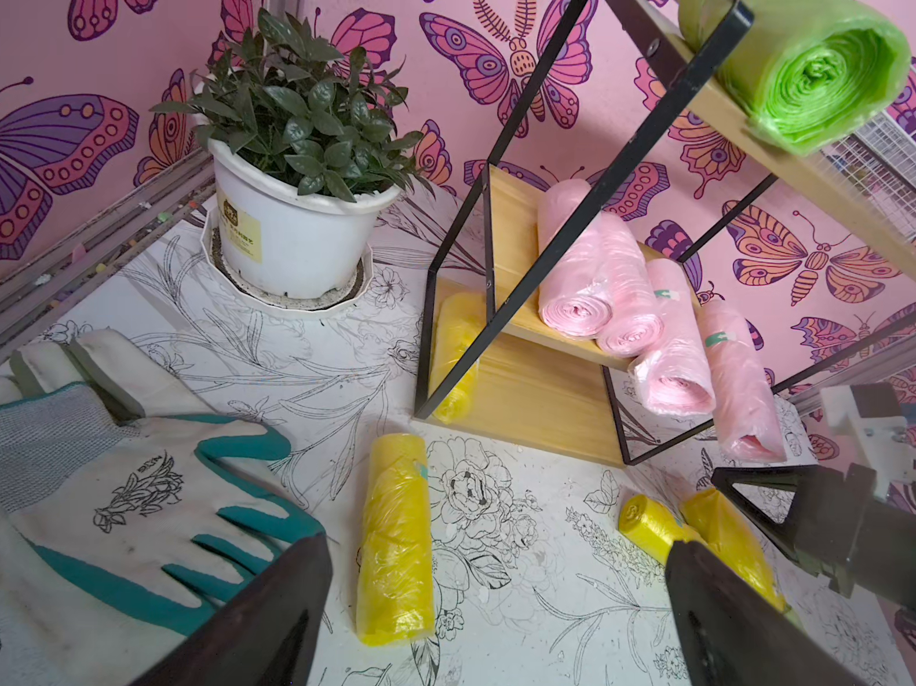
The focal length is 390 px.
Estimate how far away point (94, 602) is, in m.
0.225
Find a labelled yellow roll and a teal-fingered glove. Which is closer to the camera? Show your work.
Labelled yellow roll: pixel (649, 524), depth ≈ 43.1 cm
Teal-fingered glove: pixel (124, 502), depth ≈ 24.5 cm
Depths: 24.5 < 43.1
Answer: teal-fingered glove
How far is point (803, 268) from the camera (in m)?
0.712
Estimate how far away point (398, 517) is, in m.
0.299
